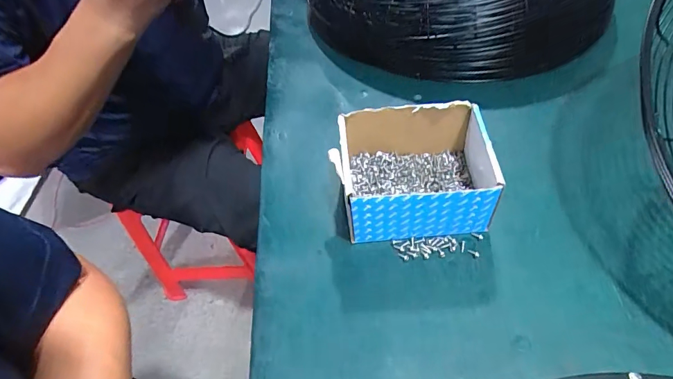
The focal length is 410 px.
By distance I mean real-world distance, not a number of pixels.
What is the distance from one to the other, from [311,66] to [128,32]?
8.73 inches

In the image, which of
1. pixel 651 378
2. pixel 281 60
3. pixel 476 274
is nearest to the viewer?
pixel 651 378

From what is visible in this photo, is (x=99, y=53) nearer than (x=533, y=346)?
No

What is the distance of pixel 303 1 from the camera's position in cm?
65.9

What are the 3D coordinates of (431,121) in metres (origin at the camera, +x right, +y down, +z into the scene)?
(0.093, -0.067, 0.397)

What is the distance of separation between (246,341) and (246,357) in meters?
0.042

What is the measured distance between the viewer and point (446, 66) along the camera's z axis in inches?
20.58

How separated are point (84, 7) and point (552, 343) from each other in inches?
22.12

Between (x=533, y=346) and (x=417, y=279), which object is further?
(x=417, y=279)

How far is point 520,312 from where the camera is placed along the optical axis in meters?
0.330

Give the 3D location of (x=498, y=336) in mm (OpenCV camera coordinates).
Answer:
(130, 117, 319)

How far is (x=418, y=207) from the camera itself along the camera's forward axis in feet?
1.110

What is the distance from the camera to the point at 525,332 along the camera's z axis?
0.318m

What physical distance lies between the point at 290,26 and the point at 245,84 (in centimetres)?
37.1

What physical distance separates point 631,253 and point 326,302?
0.271 m

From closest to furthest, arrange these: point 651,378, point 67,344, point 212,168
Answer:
point 651,378, point 67,344, point 212,168

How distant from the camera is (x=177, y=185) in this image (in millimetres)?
722

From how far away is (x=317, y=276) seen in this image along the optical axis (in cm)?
36.6

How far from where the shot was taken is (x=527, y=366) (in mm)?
302

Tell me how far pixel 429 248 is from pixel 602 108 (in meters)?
0.280

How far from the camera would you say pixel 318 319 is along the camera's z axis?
337mm

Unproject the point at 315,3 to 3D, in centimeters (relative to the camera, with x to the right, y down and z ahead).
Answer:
(-3.0, -27.5, 60.9)

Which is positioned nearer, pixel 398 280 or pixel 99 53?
pixel 398 280
